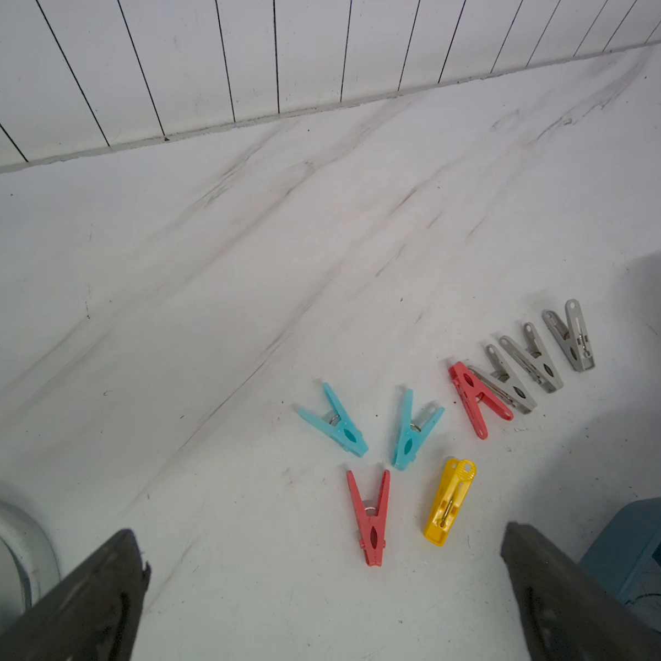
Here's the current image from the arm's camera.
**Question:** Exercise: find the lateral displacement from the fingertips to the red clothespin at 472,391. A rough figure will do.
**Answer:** Centering the tool tip on the red clothespin at 472,391 calls for a sideways translation of 12 centimeters to the right.

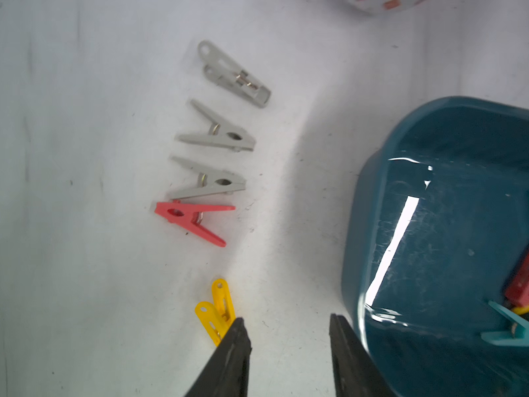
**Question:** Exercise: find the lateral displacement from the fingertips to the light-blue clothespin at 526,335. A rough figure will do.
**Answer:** Centering the tool tip on the light-blue clothespin at 526,335 calls for a sideways translation of 20 centimeters to the right.

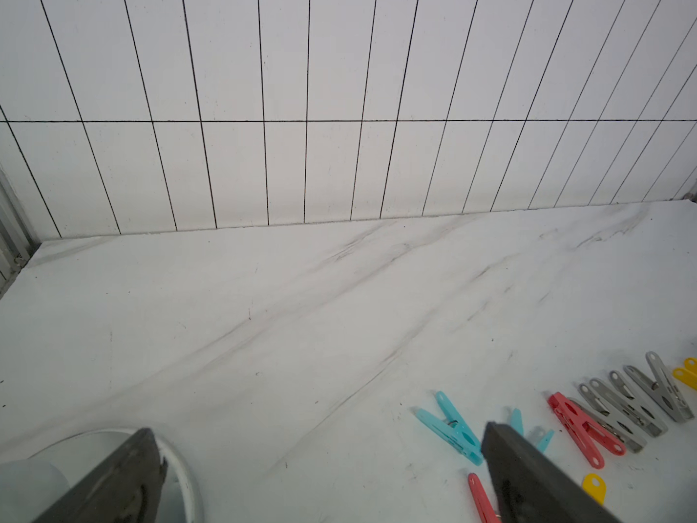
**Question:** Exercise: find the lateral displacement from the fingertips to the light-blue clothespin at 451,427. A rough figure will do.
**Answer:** Centering the tool tip on the light-blue clothespin at 451,427 calls for a sideways translation of 11 centimeters to the right.

